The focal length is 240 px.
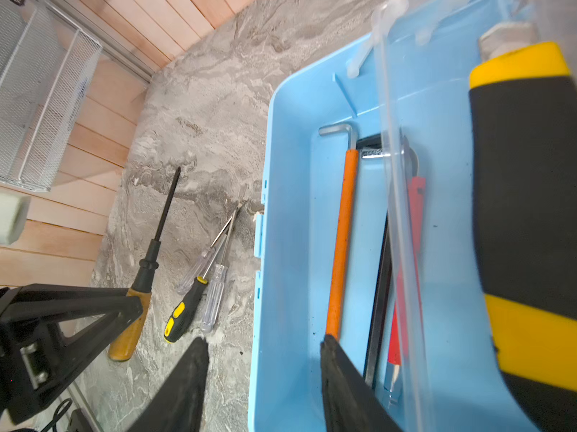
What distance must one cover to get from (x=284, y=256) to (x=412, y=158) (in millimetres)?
125

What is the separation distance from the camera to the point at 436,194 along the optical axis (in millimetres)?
196

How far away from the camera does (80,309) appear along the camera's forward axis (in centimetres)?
15.6

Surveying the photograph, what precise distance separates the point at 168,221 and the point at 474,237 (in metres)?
0.401

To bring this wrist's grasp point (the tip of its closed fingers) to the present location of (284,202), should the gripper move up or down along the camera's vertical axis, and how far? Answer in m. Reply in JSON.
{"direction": "up", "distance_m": 0.060}

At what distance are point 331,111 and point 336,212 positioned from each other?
3.74 inches

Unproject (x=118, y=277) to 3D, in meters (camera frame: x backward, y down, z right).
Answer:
(-0.443, 0.115, -0.339)

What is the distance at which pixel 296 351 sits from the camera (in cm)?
20.0

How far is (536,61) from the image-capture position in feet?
0.365

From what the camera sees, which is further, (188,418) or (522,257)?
(522,257)

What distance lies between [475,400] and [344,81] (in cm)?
22.5

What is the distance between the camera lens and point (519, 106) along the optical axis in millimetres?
109

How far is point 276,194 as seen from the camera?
20.1 cm

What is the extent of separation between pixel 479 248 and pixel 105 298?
230 millimetres

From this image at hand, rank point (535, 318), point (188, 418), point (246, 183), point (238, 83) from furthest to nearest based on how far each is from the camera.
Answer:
point (238, 83) → point (246, 183) → point (535, 318) → point (188, 418)

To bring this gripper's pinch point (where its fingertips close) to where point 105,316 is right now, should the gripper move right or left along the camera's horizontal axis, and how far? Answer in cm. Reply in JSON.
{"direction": "left", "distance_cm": 13.2}

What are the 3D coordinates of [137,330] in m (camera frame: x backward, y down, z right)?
(-0.190, 0.090, -0.127)

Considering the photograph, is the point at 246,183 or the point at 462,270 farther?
the point at 246,183

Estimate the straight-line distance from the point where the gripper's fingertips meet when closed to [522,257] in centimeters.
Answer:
10.0

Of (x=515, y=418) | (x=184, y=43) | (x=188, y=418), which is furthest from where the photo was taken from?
(x=184, y=43)

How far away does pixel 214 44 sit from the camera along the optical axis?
1.536ft

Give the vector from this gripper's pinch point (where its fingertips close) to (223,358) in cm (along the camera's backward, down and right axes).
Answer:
(-16.8, 9.8, -6.0)

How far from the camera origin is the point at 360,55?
18.5 centimetres

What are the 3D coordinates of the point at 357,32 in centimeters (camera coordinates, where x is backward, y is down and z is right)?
(-27.9, -19.3, 7.5)

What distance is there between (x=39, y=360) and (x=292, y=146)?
0.239 metres

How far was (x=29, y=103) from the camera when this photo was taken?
0.447 m
